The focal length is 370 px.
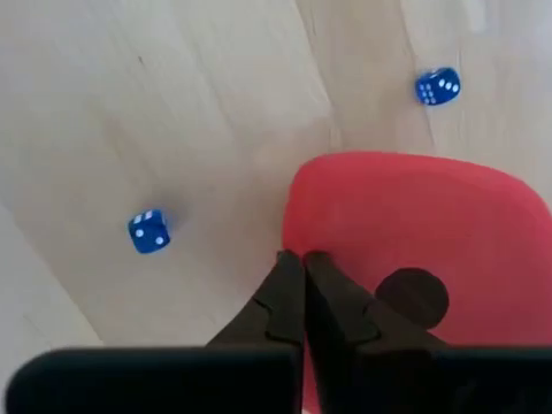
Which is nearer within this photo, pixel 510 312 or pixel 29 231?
pixel 510 312

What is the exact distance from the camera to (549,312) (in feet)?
0.393

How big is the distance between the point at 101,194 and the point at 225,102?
6.3 cm

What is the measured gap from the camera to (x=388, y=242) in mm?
114

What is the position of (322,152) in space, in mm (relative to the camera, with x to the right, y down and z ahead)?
(22, -26, 175)

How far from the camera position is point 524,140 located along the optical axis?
21.1 centimetres

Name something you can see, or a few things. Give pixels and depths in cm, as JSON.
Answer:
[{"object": "red die", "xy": [421, 253], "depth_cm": 11.6}]

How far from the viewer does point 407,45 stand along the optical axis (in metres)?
0.174

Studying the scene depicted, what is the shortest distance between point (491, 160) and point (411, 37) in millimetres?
85

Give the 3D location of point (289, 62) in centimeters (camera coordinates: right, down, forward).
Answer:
(0.6, -6.2, 15.9)

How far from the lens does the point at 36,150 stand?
0.454ft

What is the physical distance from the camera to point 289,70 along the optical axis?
0.160 metres

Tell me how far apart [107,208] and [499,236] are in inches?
5.67

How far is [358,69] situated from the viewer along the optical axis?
0.170 metres

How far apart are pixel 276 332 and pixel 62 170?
121mm

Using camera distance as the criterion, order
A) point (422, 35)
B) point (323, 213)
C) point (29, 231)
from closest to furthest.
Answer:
point (323, 213) → point (29, 231) → point (422, 35)

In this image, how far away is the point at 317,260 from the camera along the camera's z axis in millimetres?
99

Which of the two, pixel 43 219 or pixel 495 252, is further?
pixel 43 219
